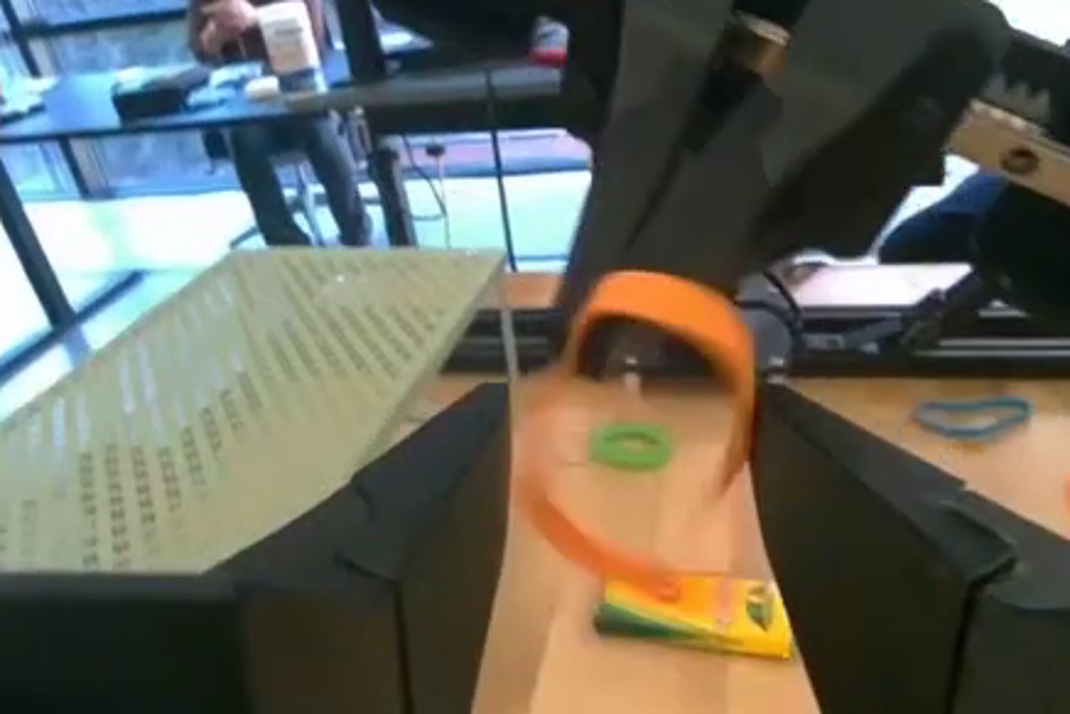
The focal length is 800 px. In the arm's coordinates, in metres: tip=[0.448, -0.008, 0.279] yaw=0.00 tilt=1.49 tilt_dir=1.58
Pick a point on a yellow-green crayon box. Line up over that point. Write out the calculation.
Yellow-green crayon box: at (725, 617)
Spot straight below the gripper: (627, 421)
Offset right in the picture ≈ 0.048 m
Offset up in the picture ≈ 0.200 m, ignoring height (the point only appears below the landing spot because of the viewpoint)
Picture right, in the arm's axes = (cos(yaw), sin(yaw)) = (cos(0.00), sin(0.00)) = (1.000, 0.000)
Picture up, in the arm's axes = (-sin(yaw), cos(yaw)) = (0.000, 1.000)
Move = offset right × picture right + offset up × picture up = 0.048 × (1.000, 0.000) + 0.200 × (0.000, 1.000) = (0.048, 0.200) m
Target = tip + move = (0.448, -0.008) + (0.048, 0.200) = (0.496, 0.192) m
Length of the move = √(0.048² + 0.200²) = 0.206 m
Lined up to begin with (within 0.02 m)? 0.206 ≥ 0.02, so no
